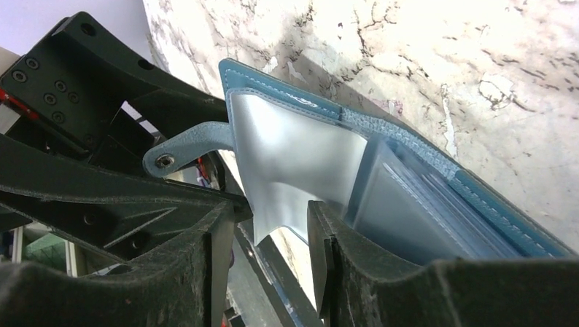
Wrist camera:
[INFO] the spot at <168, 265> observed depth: 73 mm.
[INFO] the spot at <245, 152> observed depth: 141 mm.
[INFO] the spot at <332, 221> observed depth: 112 mm.
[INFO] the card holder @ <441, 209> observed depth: 91 mm.
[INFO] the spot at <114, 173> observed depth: 144 mm.
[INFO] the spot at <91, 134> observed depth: 170 mm.
